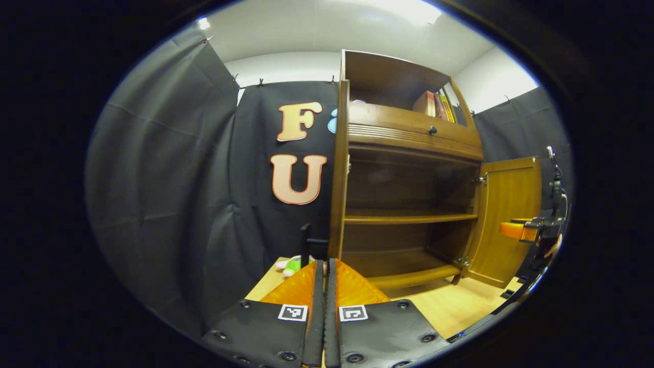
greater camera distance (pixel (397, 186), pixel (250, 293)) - Pixel (397, 186).
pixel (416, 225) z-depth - 77.3 cm.
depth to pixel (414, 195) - 76.0 cm.
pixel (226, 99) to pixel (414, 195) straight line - 129.8 cm.
